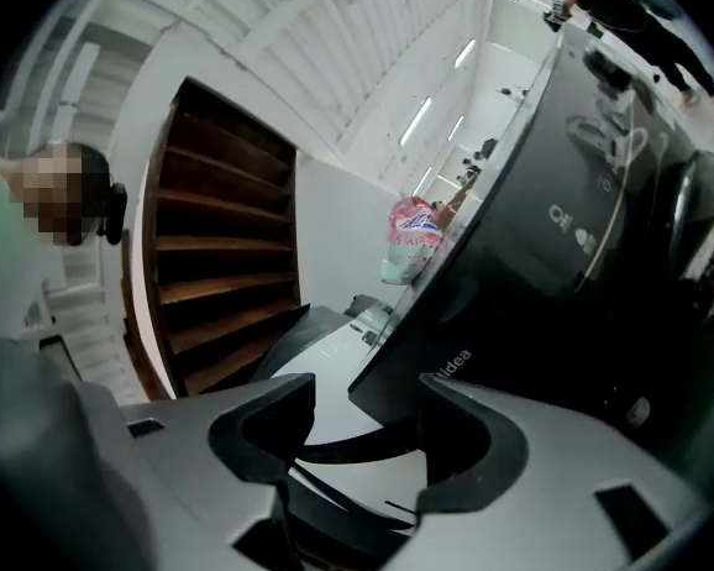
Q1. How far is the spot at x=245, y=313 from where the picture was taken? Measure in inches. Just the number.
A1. 55.0

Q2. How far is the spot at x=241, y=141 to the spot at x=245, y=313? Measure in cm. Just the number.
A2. 141.3

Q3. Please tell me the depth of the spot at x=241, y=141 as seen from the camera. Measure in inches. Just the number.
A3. 44.9

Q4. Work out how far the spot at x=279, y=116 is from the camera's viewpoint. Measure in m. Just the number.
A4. 1.231

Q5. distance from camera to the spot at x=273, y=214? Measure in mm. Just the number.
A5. 1675

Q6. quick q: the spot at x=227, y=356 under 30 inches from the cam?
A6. no

